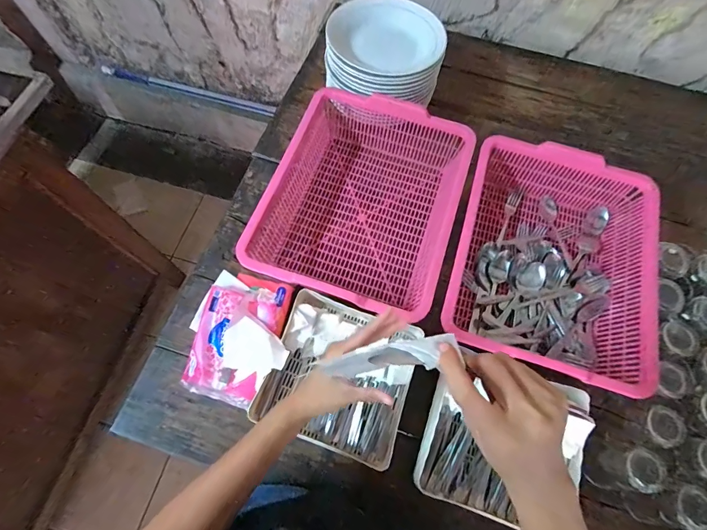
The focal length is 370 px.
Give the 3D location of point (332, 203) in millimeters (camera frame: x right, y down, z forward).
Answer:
(-40, -120, 725)

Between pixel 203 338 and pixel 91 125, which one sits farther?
pixel 91 125

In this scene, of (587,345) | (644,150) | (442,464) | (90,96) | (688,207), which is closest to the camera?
(442,464)

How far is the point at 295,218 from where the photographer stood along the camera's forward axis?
710 mm

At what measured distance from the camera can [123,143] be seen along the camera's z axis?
1.631 m

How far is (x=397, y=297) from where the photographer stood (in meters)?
0.656

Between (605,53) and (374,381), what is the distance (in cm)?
95.8

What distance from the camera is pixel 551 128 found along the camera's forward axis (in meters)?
0.816

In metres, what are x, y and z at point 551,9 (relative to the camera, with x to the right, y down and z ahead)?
(0.458, -0.591, 0.855)

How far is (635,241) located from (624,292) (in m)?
0.092

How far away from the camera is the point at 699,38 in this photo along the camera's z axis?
0.800 m

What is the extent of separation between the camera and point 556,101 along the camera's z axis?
84.1cm

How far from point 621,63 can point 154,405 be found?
1247mm

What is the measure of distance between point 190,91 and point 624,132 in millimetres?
1460

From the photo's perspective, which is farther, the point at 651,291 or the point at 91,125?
the point at 91,125

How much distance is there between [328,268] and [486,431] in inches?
18.83

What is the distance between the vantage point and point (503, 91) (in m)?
0.842

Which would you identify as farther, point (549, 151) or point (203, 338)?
point (549, 151)

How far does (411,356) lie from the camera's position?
257 millimetres

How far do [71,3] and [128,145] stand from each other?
1.718 ft

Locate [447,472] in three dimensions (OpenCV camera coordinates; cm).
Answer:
(13.8, 30.3, 54.1)

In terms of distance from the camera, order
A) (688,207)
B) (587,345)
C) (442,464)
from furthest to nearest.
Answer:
(688,207) > (587,345) > (442,464)

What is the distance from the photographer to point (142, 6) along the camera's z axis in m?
1.199
